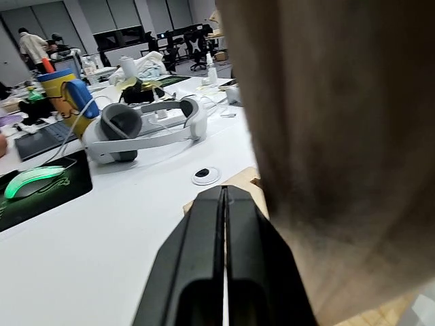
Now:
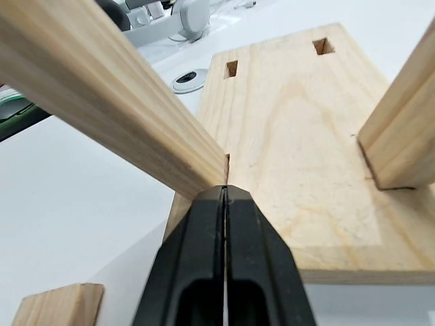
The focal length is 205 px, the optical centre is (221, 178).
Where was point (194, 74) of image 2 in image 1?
[207, 170]
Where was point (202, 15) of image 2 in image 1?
[204, 126]
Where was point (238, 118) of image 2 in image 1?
hidden
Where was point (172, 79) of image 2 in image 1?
[191, 173]
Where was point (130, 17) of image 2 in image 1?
[143, 119]
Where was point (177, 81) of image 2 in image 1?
[196, 175]
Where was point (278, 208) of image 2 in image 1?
hidden
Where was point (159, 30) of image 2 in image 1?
[175, 137]
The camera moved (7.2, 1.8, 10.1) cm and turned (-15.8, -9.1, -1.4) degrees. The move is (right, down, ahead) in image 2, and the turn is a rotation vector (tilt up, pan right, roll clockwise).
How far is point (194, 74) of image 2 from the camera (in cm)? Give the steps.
In image 1: (207, 170)
Lens distortion: small
Without the rotation = (207, 170) rotated by (15.8, 9.1, 1.4) degrees = (241, 111)
Shift in x = 241 - 194 = 47 px
Pixels from centre = 241 - 221 = 20 px
Depth = (focal length × move right - pixels from centre × move ahead) / shift = (205 × 7.2 - 20 × 10.1) / 47 = (1476 - 202) / 47 = 1274 / 47 = 27.1 cm
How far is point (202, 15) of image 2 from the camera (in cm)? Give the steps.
In image 1: (204, 126)
Lens distortion: small
Without the rotation = (204, 126) rotated by (15.8, 9.1, 1.4) degrees = (239, 59)
Shift in y = 59 - 15 = 44 px
Pixels from centre = 59 - 178 = -119 px
Depth = (focal length × move down - pixels from centre × move ahead) / shift = (205 × 1.8 - (-119) × 10.1) / 44 = (369 - (-1201.9)) / 44 = 1570.9 / 44 = 35.7 cm
